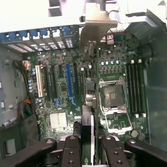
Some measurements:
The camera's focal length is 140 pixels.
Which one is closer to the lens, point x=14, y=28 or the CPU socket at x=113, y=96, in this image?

Point x=14, y=28.

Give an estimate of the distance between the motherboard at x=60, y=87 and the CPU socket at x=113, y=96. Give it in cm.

14.8 centimetres.

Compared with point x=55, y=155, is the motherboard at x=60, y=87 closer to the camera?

Nope.

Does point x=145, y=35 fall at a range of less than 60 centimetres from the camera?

Yep.

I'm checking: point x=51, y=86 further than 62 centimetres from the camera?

Nope.

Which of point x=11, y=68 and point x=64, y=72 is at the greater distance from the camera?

Point x=64, y=72.

